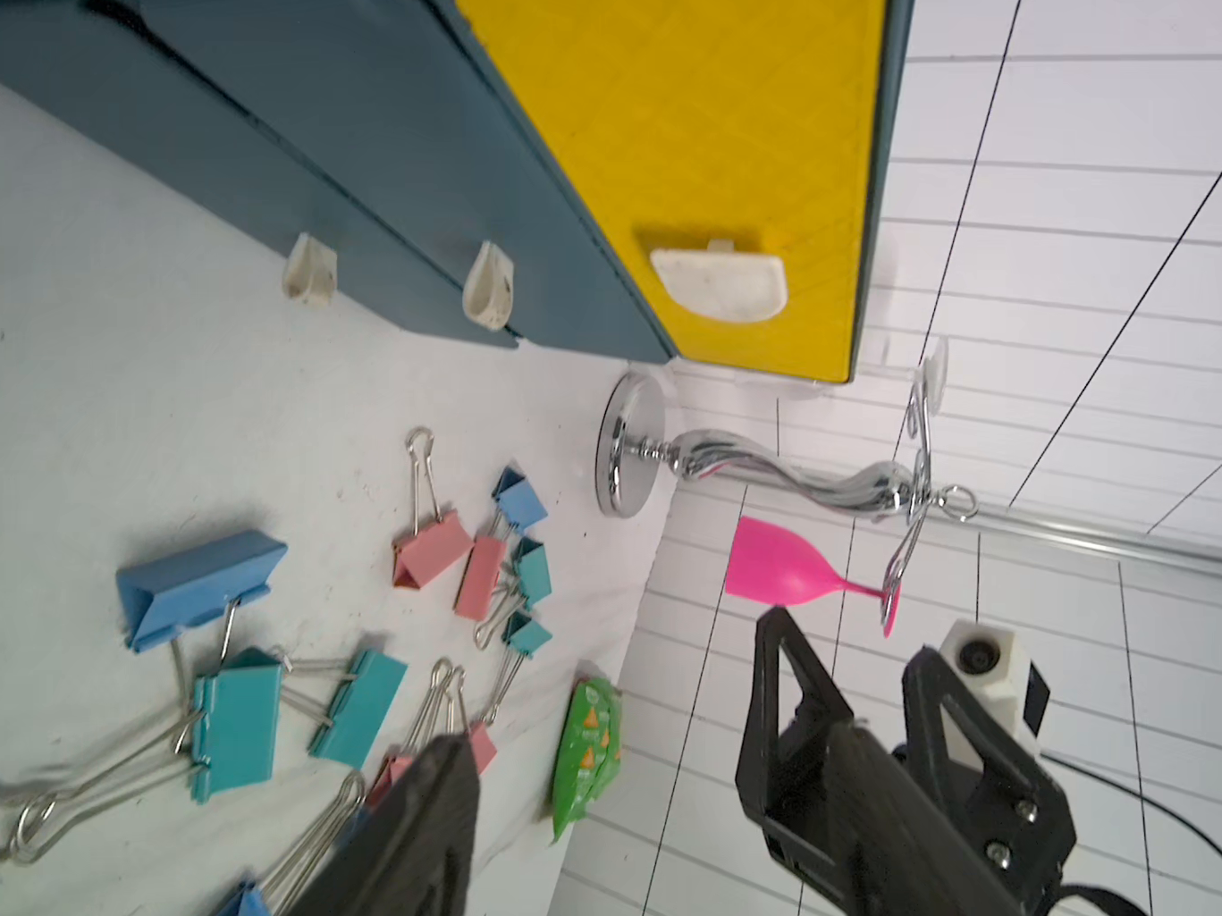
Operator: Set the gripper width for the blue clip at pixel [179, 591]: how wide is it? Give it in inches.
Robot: 1.1 in
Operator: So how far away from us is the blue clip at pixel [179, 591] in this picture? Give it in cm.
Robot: 21.3 cm
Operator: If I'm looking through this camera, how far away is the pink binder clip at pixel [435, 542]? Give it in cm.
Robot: 35.9 cm
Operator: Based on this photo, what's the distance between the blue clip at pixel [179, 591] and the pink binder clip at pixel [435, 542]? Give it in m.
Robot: 0.153 m
